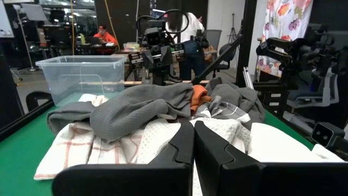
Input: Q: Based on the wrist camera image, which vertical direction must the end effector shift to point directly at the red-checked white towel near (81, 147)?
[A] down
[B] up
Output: A
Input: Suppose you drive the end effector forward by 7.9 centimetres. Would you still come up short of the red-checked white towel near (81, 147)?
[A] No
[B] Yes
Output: B
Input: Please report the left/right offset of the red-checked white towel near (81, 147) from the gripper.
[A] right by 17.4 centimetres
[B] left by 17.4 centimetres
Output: B
